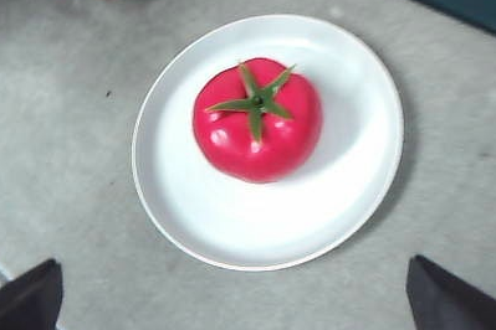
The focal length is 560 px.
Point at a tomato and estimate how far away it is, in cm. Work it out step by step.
Pixel: (256, 114)
Endpoints: (202, 152), (314, 89)
Span in pixels = sqrt((314 - 202)^2 + (152 - 89)^2) = 129 px
True span ≈ 7.8 cm
Distance from the camera = focal length * true span / span in pixels = 560 * 7.8 / 129 = 33.9 cm
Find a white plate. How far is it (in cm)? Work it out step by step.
Pixel: (234, 223)
Endpoints: (133, 142), (402, 142)
Span in pixels = 402 - 133 = 269 px
True span ≈ 18.6 cm
Distance from the camera = focal length * true span / span in pixels = 560 * 18.6 / 269 = 38.7 cm
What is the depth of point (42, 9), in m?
0.504
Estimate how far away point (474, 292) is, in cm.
10.2
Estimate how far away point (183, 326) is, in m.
0.360
